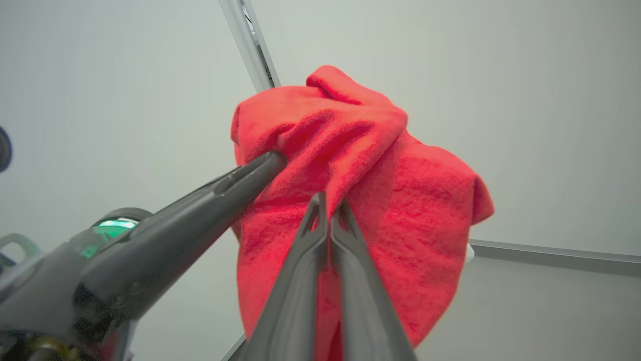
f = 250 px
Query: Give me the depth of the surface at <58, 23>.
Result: Approx. 377mm
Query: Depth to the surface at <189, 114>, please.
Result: Approx. 531mm
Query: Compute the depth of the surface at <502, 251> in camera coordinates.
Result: Approx. 689mm
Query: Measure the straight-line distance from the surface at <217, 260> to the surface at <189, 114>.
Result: Approx. 343mm
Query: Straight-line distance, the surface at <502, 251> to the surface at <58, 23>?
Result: Approx. 1103mm
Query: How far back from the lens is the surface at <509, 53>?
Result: Approx. 437mm
